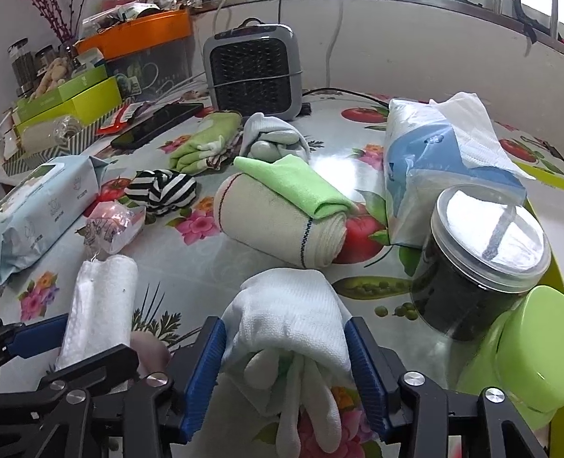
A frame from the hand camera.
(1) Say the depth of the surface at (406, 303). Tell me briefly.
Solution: It's roughly 15.2 centimetres from the lens.
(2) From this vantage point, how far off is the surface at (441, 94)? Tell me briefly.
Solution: Its depth is about 48.7 centimetres.
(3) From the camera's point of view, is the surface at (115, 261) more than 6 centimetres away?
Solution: Yes
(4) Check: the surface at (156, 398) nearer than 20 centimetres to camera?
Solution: Yes
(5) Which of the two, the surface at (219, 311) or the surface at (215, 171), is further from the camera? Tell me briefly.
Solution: The surface at (215, 171) sits farther back.
